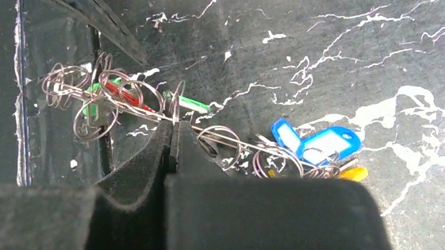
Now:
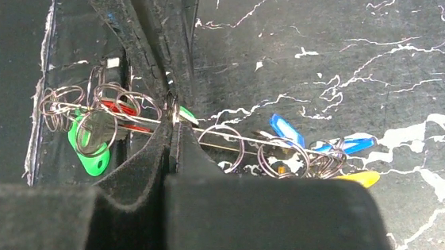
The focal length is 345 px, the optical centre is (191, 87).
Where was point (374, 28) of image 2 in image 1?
[341, 0]
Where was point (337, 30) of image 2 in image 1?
[304, 8]
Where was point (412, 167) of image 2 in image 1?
[384, 144]
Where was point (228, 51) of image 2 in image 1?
[196, 44]
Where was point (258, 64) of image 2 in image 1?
[227, 54]
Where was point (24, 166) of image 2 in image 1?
[17, 182]
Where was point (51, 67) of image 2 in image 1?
[27, 81]
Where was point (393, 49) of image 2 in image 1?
[362, 22]
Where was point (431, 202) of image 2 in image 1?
[403, 176]
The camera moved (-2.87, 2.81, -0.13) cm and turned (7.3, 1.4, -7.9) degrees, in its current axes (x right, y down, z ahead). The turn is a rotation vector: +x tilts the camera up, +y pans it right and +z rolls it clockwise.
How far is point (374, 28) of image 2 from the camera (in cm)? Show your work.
In image 1: (341, 0)
Lens distortion: small
With the camera's turn undone = (341, 0) rotated by (-7.3, -1.4, 7.9) degrees = (335, 66)
Shift in x = 335 − 374 = -39 px
Pixels from centre = 335 − 191 = 144 px
Depth = (focal length × move right − pixels from centre × move ahead) ÷ shift = (345 × (-2.87) − 144 × (-0.13)) ÷ (-39) = (-990.15 − (-18.72)) ÷ (-39) = -971.43 ÷ (-39) = 24.9 cm
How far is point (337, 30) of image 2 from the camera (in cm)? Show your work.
In image 1: (304, 8)
Lens distortion: small
With the camera's turn undone = (304, 8) rotated by (-7.3, -1.4, 7.9) degrees = (299, 69)
Shift in y = 69 − 30 = 39 px
Pixels from centre = 69 − 87 = -18 px
Depth = (focal length × move down − pixels from centre × move ahead) ÷ shift = (345 × 2.81 − (-18) × (-0.13)) ÷ 39 = (969.45 − 2.34) ÷ 39 = 967.11 ÷ 39 = 24.8 cm
